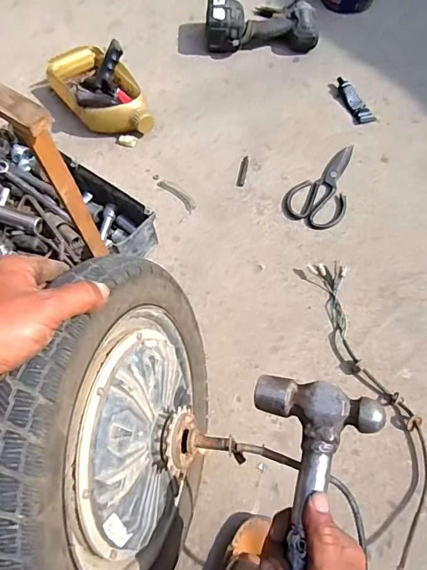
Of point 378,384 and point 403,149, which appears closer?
point 378,384

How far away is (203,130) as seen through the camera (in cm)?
82.6

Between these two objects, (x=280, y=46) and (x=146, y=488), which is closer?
(x=146, y=488)

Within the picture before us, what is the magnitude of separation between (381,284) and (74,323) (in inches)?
19.97

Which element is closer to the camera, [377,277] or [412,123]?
[377,277]

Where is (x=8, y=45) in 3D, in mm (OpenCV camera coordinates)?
(-449, -523, 951)

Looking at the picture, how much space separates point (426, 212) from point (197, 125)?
439 mm

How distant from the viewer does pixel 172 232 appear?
28.88 inches

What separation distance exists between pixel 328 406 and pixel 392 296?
1.184ft

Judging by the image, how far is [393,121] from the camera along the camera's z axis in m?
0.799

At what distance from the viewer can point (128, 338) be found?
0.413m

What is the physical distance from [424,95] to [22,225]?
79.5 cm

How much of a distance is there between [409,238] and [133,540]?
58.4 cm

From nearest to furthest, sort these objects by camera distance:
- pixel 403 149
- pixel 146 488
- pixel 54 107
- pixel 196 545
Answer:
pixel 146 488 → pixel 196 545 → pixel 403 149 → pixel 54 107

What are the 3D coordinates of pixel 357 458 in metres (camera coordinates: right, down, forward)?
(0.187, 0.225, 0.565)

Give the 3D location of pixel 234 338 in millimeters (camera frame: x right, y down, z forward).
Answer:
(32, 81, 657)

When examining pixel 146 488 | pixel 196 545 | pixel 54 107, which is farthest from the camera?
pixel 54 107

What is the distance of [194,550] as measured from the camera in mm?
540

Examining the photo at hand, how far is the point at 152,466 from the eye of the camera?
414mm

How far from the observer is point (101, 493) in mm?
348

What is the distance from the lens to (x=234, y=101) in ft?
2.804

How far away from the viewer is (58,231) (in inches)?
27.72

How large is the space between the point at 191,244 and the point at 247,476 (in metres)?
0.362
